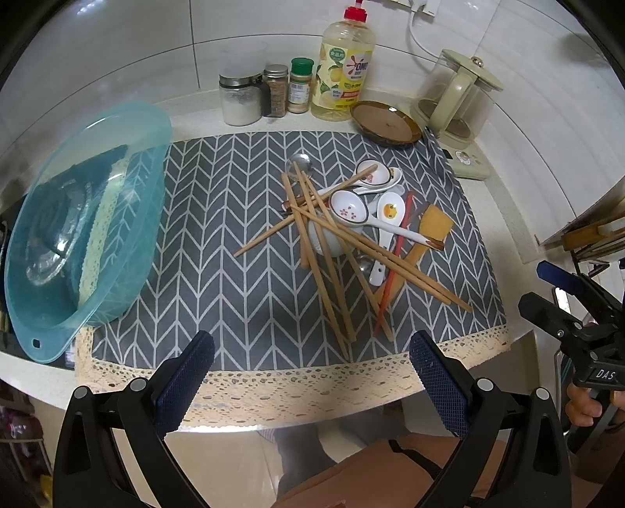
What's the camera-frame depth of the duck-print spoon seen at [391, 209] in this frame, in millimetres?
320 mm
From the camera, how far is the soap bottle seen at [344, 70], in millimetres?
294 mm
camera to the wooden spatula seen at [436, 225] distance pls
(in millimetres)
325 mm
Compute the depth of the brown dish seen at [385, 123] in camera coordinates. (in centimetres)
40.4 cm
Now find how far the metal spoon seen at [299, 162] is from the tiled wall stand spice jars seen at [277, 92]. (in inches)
6.0 in
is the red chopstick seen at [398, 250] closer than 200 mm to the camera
no
